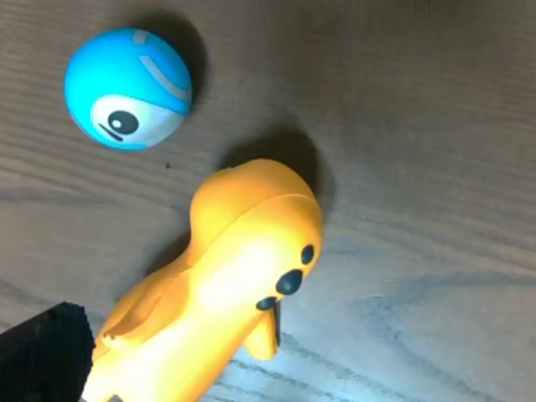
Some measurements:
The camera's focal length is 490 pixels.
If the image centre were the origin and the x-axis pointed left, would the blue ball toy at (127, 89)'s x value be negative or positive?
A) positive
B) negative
A)
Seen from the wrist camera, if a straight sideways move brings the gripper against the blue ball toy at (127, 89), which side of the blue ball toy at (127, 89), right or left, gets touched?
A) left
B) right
B)
